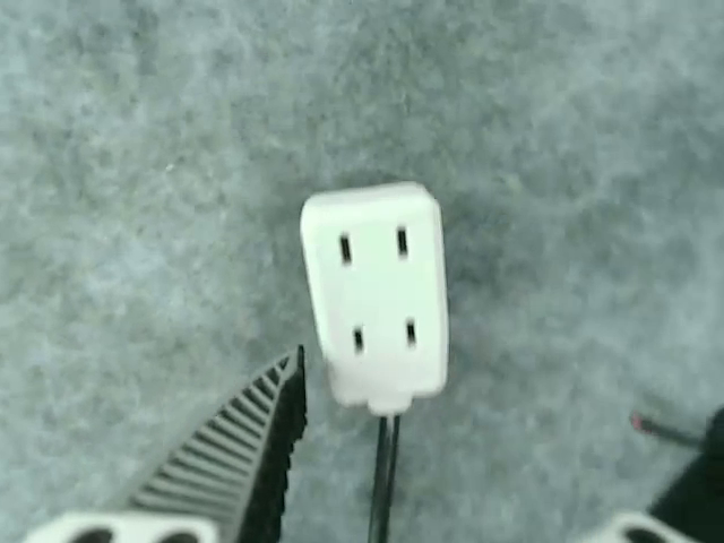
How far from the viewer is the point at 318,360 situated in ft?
0.409

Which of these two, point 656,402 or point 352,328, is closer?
point 352,328

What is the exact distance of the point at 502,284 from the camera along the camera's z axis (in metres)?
0.123

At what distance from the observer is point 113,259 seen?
114mm

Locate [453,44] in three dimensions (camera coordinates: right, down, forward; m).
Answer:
(0.021, -0.046, 0.106)

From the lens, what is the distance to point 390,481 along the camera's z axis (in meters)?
0.131

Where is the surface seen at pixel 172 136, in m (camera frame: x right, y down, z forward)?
(-0.037, -0.027, 0.107)

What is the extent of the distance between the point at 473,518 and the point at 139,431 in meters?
0.091

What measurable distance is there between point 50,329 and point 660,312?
0.470 ft

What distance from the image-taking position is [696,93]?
107mm

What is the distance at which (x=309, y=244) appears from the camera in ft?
0.328

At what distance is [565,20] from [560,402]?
9.0 centimetres

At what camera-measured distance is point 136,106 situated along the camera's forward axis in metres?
0.104

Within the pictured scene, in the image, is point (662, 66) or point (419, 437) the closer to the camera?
point (662, 66)

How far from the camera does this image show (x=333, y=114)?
10.9 cm

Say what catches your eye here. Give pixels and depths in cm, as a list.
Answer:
- grey tabletop (137, 136): 10.6 cm
- outlet block (373, 294): 10.2 cm

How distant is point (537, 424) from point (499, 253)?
4.8 cm

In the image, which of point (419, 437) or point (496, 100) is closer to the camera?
point (496, 100)
